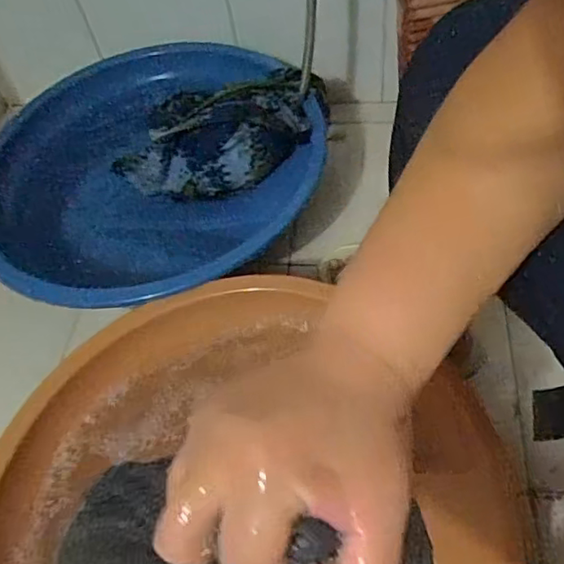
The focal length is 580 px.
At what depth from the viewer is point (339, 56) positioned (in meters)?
1.002

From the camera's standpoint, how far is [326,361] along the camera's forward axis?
0.238 metres

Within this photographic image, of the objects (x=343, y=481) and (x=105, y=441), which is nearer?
(x=343, y=481)

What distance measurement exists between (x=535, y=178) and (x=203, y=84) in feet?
2.628

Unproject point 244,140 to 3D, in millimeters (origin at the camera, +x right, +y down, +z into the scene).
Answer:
(-49, -186, 748)

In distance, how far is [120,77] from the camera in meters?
0.937

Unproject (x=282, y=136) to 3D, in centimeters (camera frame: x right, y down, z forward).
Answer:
(0.1, -19.7, 76.4)

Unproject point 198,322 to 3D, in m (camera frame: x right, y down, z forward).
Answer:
(-0.095, 0.044, 0.684)

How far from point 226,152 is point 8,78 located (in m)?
0.672

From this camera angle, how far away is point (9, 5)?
40.51 inches

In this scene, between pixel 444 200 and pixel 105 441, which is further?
pixel 105 441

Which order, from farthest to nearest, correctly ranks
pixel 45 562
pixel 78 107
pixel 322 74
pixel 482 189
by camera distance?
pixel 322 74, pixel 78 107, pixel 45 562, pixel 482 189

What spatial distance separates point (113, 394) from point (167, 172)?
11.63 inches

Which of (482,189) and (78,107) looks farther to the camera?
(78,107)

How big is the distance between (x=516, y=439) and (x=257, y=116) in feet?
1.669

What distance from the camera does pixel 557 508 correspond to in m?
0.643

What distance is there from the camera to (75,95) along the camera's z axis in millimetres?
932

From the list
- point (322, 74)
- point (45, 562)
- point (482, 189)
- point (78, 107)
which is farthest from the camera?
point (322, 74)

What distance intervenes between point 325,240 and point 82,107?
45.1 centimetres

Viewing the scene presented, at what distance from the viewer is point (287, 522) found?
0.695 feet

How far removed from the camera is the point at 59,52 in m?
1.164

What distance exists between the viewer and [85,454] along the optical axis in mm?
650

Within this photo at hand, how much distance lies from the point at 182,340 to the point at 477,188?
49.0cm
